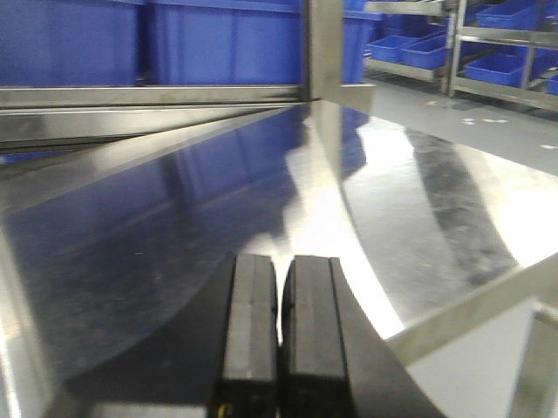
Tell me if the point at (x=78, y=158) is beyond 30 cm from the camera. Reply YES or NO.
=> YES.
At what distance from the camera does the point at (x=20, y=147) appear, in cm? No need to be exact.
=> I'd estimate 62 cm.
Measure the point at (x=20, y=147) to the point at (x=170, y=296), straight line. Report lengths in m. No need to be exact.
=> They're about 0.44 m apart.
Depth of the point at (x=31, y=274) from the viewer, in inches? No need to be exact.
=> It's roughly 13 in from the lens.
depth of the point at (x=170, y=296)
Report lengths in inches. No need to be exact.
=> It's 12 in away.
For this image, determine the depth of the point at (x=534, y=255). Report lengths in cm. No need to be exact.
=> I'd estimate 35 cm.
